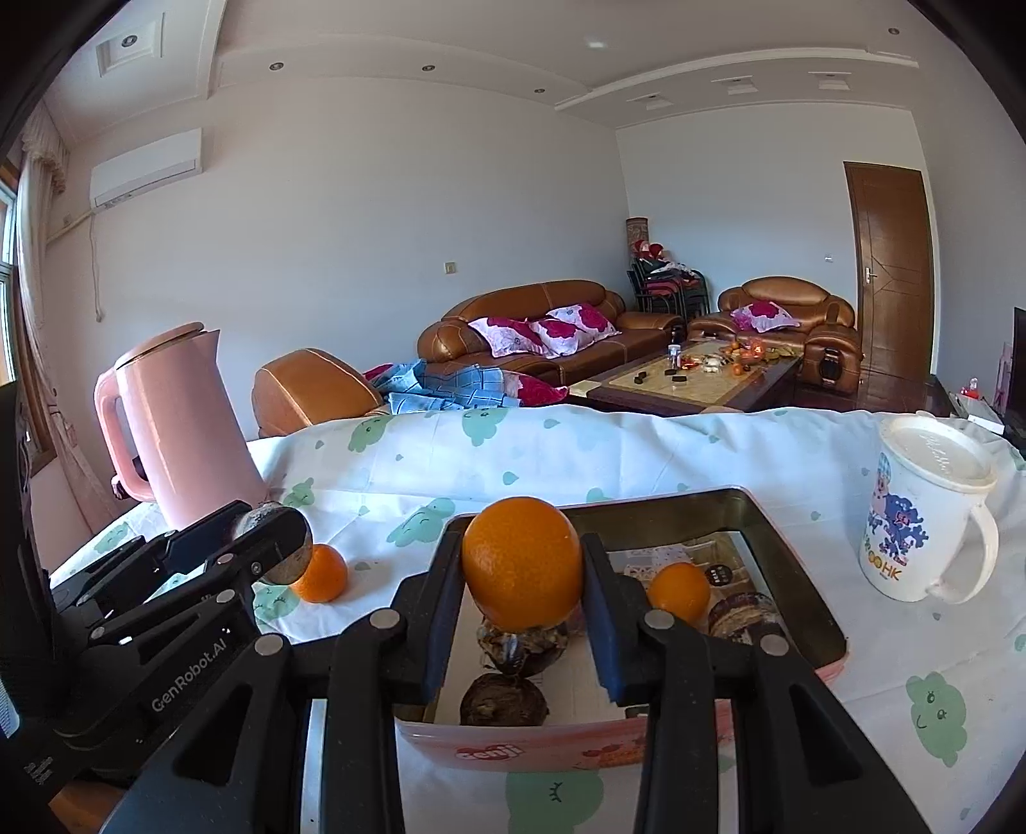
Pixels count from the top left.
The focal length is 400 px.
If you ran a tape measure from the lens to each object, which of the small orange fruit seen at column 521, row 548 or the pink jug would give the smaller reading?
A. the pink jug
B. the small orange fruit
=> B
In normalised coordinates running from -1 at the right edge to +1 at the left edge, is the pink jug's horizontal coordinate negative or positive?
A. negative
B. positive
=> B
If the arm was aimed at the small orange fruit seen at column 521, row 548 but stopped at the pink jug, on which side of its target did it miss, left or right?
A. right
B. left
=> B
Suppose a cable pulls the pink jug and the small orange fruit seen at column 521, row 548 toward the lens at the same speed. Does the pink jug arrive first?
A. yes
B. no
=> B
